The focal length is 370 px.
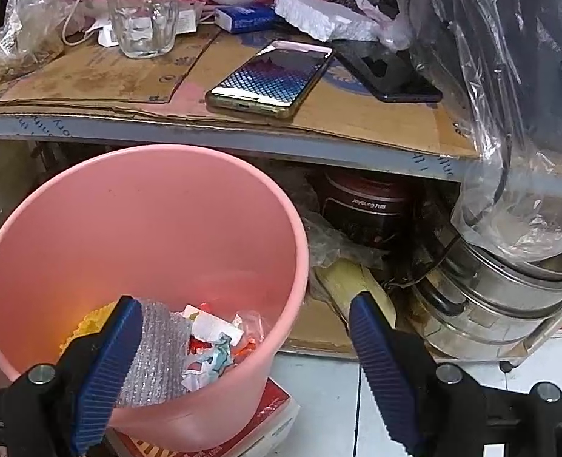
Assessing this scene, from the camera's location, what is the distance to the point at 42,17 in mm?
307

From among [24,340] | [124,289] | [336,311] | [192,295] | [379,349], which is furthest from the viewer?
[336,311]

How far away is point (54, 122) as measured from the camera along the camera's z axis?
323 mm

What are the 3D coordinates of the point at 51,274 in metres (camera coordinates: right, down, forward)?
(-0.187, 0.041, 0.264)

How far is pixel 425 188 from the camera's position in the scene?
526mm

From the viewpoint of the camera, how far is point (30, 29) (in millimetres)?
303

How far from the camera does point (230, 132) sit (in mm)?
300

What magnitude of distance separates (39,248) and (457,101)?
0.384 m

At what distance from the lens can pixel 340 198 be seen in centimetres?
60.3

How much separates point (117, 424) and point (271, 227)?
16.6 centimetres

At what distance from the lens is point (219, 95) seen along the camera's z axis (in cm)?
28.3

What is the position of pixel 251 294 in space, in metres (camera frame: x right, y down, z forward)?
(-0.026, 0.060, 0.337)

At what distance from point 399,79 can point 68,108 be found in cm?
32.5

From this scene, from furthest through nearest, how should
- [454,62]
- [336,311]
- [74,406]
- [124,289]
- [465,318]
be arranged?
1. [336,311]
2. [465,318]
3. [124,289]
4. [454,62]
5. [74,406]

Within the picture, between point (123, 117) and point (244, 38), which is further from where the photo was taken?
point (244, 38)

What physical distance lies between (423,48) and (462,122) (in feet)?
0.346

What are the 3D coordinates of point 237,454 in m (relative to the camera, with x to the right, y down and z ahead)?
(-0.041, 0.249, 0.354)

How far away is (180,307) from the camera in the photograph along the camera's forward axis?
0.409 m

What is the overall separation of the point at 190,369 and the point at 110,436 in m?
0.175

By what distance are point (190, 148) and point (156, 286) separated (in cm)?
16.5

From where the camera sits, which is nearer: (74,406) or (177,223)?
(74,406)

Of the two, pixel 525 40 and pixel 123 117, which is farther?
pixel 123 117

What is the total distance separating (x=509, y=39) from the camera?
233mm
